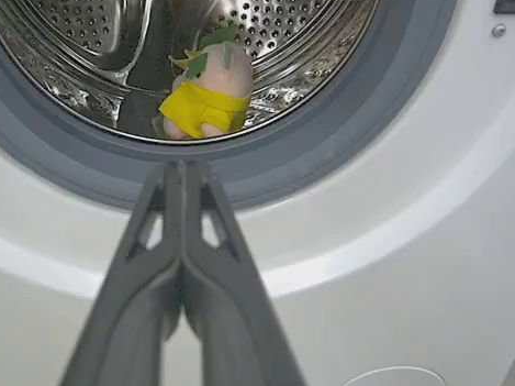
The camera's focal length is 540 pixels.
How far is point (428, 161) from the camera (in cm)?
40.0
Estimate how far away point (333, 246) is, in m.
0.440
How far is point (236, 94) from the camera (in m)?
0.547
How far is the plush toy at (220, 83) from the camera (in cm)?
56.1
